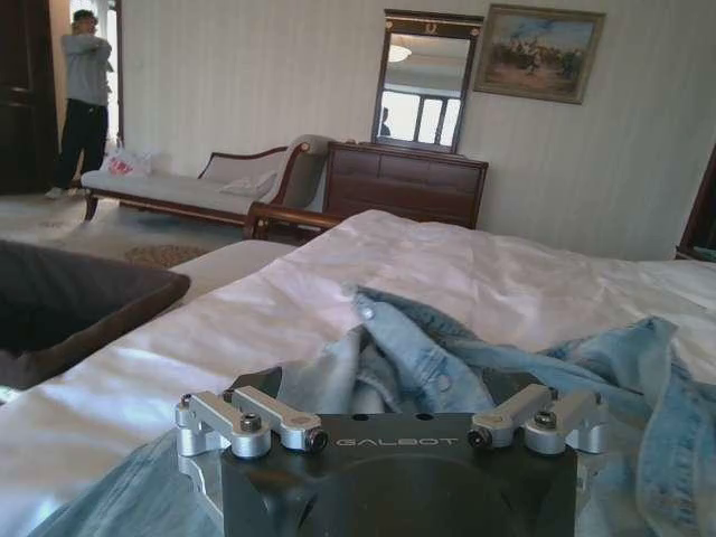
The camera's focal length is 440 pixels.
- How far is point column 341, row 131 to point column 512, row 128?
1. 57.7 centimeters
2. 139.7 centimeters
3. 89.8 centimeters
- 2
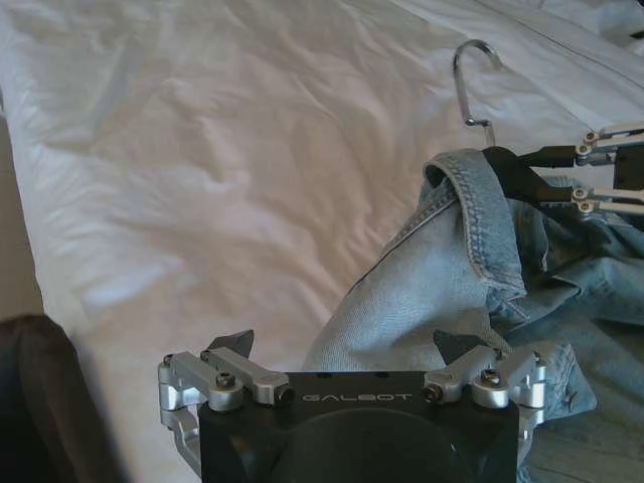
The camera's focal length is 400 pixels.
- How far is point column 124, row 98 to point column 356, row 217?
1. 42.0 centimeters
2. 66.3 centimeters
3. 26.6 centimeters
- 1
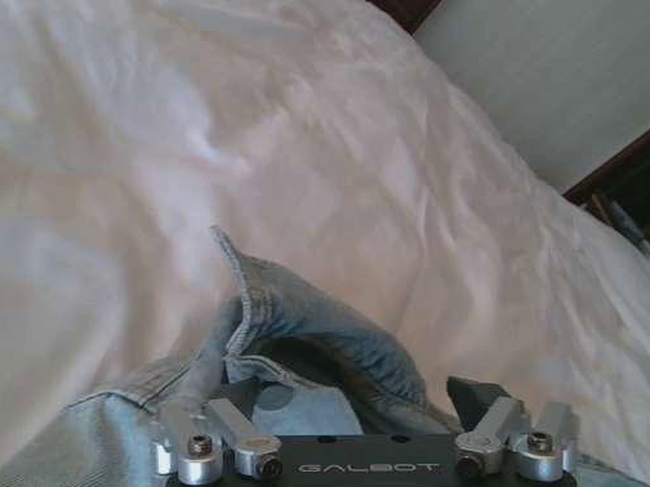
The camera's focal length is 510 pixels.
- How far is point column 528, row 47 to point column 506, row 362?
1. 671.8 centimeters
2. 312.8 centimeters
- 2
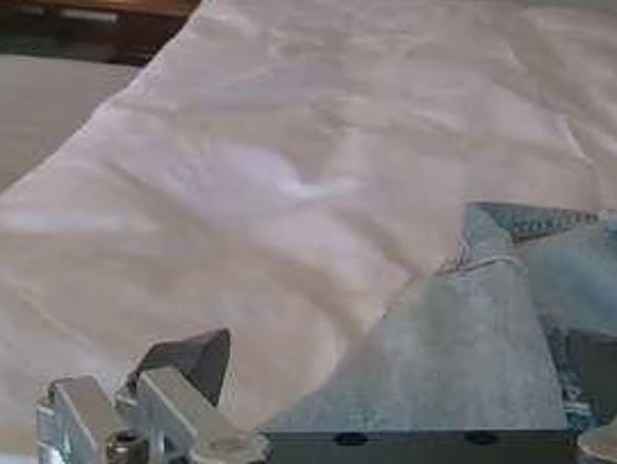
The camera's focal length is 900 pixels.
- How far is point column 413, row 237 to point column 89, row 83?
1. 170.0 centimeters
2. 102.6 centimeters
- 2
